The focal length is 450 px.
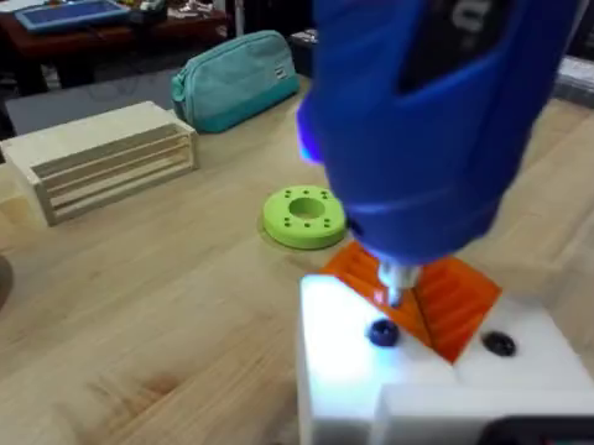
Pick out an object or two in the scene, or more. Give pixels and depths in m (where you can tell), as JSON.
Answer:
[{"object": "lime-green disc", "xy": [305, 216], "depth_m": 0.478}, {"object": "white holder", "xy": [358, 371]}, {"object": "wooden rack", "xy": [98, 156], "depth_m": 0.484}, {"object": "teal pouch", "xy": [235, 76], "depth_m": 0.639}]

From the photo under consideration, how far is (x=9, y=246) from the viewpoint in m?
0.425

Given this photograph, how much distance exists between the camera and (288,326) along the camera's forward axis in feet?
1.191

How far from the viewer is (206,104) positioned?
0.607 meters

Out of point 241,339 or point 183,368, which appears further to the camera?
point 241,339

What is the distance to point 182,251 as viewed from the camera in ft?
1.410

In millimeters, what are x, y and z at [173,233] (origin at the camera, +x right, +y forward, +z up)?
(-125, 451, -11)

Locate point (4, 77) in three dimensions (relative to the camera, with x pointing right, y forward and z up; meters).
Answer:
(-1.818, 2.743, 0.903)

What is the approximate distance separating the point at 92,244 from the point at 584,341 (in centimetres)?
44.1

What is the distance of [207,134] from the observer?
2.063ft

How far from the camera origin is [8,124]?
2518mm

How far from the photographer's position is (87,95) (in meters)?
1.426

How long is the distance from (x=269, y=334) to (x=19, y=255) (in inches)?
10.02

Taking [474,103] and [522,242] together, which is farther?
[522,242]

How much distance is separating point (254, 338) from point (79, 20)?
1.349m

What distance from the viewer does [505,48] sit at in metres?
0.075

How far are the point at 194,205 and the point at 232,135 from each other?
174mm

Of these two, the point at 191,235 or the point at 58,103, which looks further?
the point at 58,103
